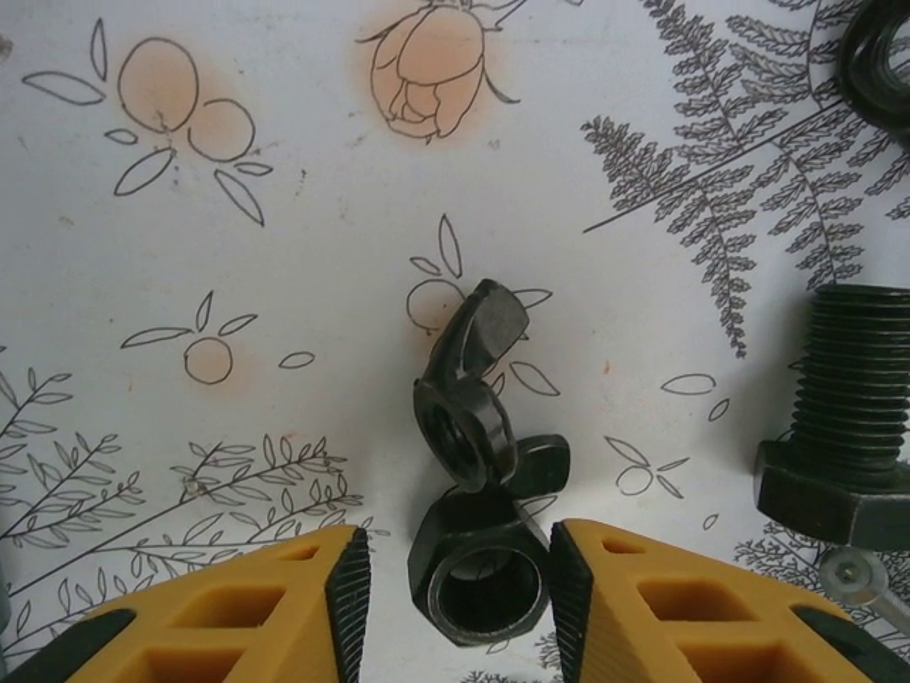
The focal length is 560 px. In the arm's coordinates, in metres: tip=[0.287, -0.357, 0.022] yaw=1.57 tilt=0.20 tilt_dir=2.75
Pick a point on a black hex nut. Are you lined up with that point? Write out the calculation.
Black hex nut: pixel (477, 581)
Spot straight below the gripper: (460, 550)
Offset right in the picture ≈ 0.004 m
Offset up in the picture ≈ -0.012 m
Picture right, in the arm's axes = (cos(yaw), sin(yaw)) = (cos(1.57), sin(1.57)) = (0.001, 1.000)
Picture up, in the arm's axes = (-sin(yaw), cos(yaw)) = (-1.000, 0.001)
Move = offset right × picture right + offset up × picture up = 0.004 × (0.001, 1.000) + (-0.012) × (-1.000, 0.001) = (0.012, 0.004) m
New position = tip + move = (0.287, -0.357) + (0.012, 0.004) = (0.299, -0.353) m
Distance to move = √(0.012² + 0.004²) = 0.013 m
Lined up (within 0.02 m)? 0.013 < 0.02, so yes
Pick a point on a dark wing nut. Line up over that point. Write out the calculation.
Dark wing nut: pixel (477, 384)
Spot straight below the gripper: (460, 550)
Offset right in the picture ≈ 0.003 m
Offset up in the picture ≈ 0.030 m
Picture right, in the arm's axes = (cos(yaw), sin(yaw)) = (cos(1.57), sin(1.57)) = (0.001, 1.000)
Picture up, in the arm's axes = (-sin(yaw), cos(yaw)) = (-1.000, 0.001)
Move = offset right × picture right + offset up × picture up = 0.003 × (0.001, 1.000) + 0.030 × (-1.000, 0.001) = (-0.030, 0.003) m
New position = tip + move = (0.287, -0.357) + (-0.030, 0.003) = (0.257, -0.354) m
Distance to move = √((-0.030)² + 0.003²) = 0.030 m
Lined up already (within 0.02 m)? 0.030 ≥ 0.02, so no
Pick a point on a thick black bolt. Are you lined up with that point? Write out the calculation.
Thick black bolt: pixel (853, 413)
Spot straight below the gripper: (460, 550)
Offset right in the picture ≈ 0.063 m
Offset up in the picture ≈ 0.023 m
Picture right, in the arm's axes = (cos(yaw), sin(yaw)) = (cos(1.57), sin(1.57)) = (0.001, 1.000)
Picture up, in the arm's axes = (-sin(yaw), cos(yaw)) = (-1.000, 0.001)
Move = offset right × picture right + offset up × picture up = 0.063 × (0.001, 1.000) + 0.023 × (-1.000, 0.001) = (-0.023, 0.063) m
New position = tip + move = (0.287, -0.357) + (-0.023, 0.063) = (0.264, -0.294) m
Distance to move = √((-0.023)² + 0.063²) = 0.067 m
Lined up (within 0.02 m)? 0.067 ≥ 0.02, so no
